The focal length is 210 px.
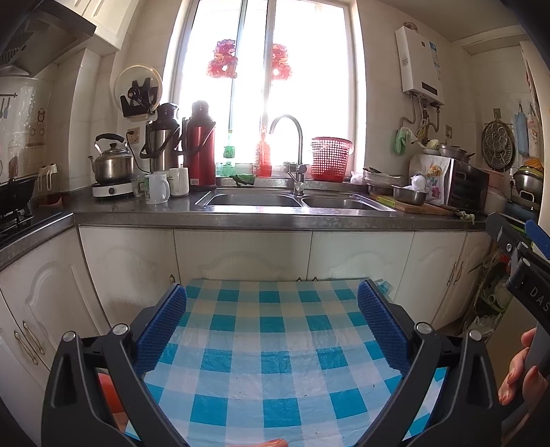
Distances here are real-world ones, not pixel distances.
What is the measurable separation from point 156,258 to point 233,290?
0.861 feet

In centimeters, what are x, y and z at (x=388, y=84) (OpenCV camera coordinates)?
(69.5, -84.6, 95.7)

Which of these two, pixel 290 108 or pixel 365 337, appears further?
pixel 290 108

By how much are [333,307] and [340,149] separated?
770mm

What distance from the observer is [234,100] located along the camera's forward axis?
1057 millimetres

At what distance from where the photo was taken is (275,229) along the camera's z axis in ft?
1.949

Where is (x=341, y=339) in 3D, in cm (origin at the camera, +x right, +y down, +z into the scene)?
(14.6, 25.4, 40.0)

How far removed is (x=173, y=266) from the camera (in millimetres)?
595

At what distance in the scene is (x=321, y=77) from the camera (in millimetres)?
1050

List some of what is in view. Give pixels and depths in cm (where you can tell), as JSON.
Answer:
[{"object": "blue-and-white checked plastic cloth", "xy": [271, 344], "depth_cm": 38.5}, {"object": "water heater", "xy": [419, 63]}, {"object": "double steel sink", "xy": [254, 200]}, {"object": "chopping board", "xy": [411, 208], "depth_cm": 70.3}, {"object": "red basket", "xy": [330, 159], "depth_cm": 101.1}, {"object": "kettle", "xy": [112, 161], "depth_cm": 67.3}]

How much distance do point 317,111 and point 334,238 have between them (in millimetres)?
861

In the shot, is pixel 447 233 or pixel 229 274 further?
pixel 447 233

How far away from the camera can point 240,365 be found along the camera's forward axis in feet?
1.065

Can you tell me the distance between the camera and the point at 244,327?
0.430m

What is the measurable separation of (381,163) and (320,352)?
1.092m

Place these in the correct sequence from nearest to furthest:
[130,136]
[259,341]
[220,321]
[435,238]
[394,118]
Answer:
1. [259,341]
2. [220,321]
3. [435,238]
4. [130,136]
5. [394,118]

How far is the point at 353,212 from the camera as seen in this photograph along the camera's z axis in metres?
0.633

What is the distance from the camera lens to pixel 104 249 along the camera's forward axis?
55.3 centimetres
